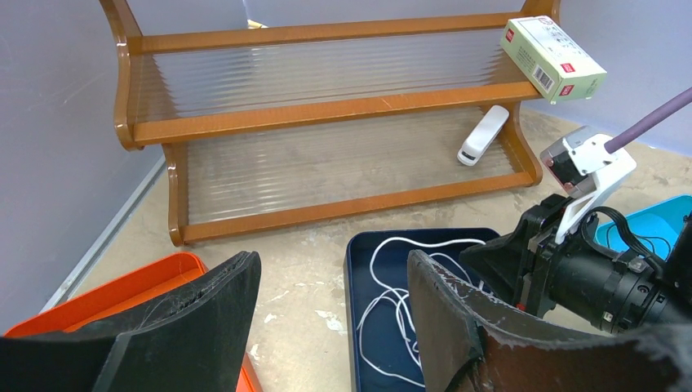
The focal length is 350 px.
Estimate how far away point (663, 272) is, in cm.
21.8
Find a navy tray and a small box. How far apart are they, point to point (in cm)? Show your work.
Navy tray: at (383, 342), depth ≈ 38.9 cm
Small box: at (565, 75), depth ≈ 34.7 cm
Difference in the image plane ≈ 33.4 cm
Depth difference = 38.9 - 34.7 = 4.2 cm
Distance = sqrt(difference in the image plane^2 + depth difference^2) = sqrt(33.4^2 + 4.2^2) = 33.7 cm
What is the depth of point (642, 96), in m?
0.532
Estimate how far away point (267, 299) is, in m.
0.406
